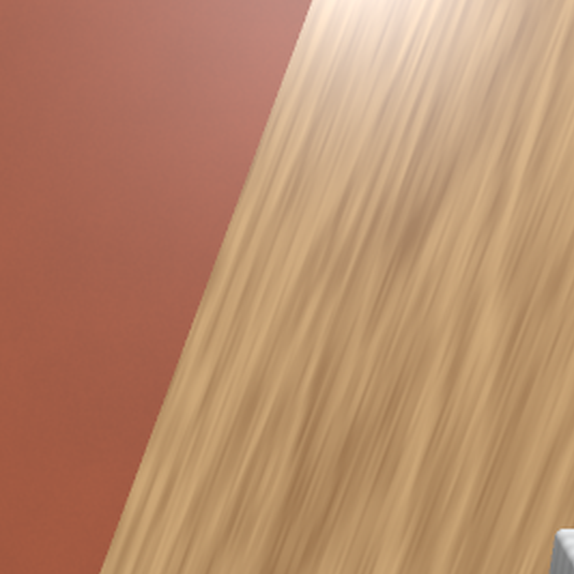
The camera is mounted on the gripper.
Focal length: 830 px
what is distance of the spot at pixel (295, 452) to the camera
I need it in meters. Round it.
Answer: 0.15 metres or so.
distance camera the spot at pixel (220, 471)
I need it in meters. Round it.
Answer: Its depth is about 0.15 metres.
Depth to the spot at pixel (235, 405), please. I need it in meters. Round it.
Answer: 0.15 metres, roughly.
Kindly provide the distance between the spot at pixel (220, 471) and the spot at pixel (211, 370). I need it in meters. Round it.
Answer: roughly 0.02 metres
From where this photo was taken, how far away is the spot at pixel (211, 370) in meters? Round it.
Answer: That's 0.15 metres.
